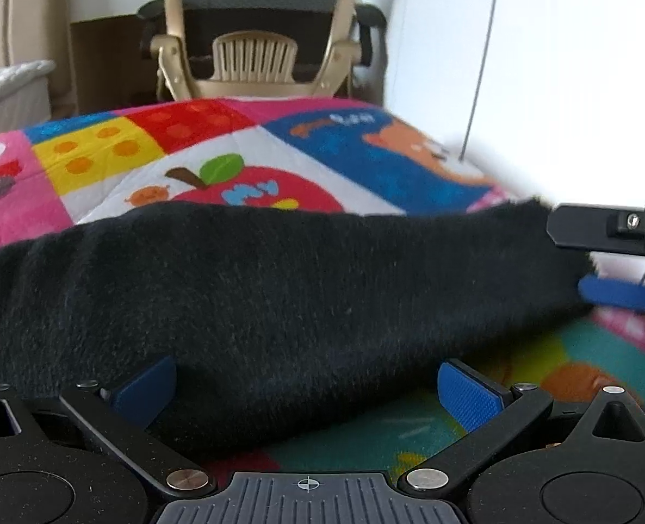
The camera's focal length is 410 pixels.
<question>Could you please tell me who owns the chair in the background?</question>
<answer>I can't tell who owns the chair from a photo.</answer>
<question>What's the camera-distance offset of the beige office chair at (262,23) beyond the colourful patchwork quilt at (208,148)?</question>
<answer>51.2 cm</answer>
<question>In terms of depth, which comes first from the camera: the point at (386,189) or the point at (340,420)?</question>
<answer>The point at (340,420)</answer>
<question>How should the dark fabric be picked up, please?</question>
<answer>Pinch a loose edge and lift gently.</answer>
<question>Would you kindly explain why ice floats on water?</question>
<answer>Ice floats because water expands as it freezes, making ice less dense than liquid water.</answer>
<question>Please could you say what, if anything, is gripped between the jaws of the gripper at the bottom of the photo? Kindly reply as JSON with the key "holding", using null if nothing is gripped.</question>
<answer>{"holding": null}</answer>
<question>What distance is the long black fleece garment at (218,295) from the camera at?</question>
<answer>16.9 cm</answer>
